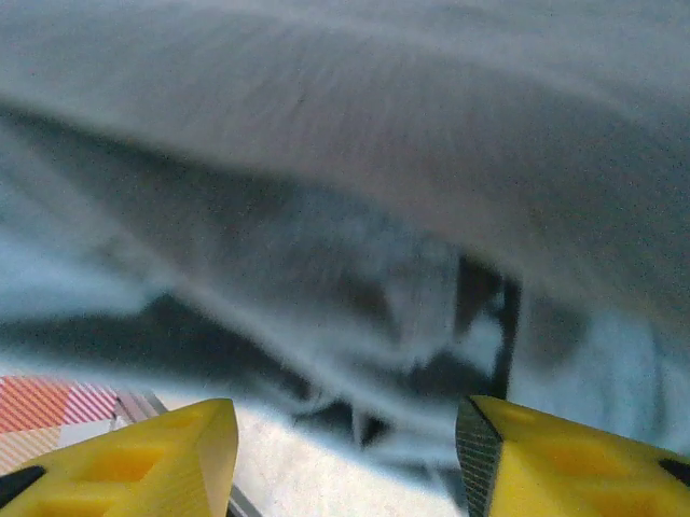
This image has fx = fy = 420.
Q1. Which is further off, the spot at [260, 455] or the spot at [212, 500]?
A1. The spot at [260, 455].

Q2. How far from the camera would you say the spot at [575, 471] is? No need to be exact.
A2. 7 cm.

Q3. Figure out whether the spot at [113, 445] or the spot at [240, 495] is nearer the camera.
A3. The spot at [113, 445].

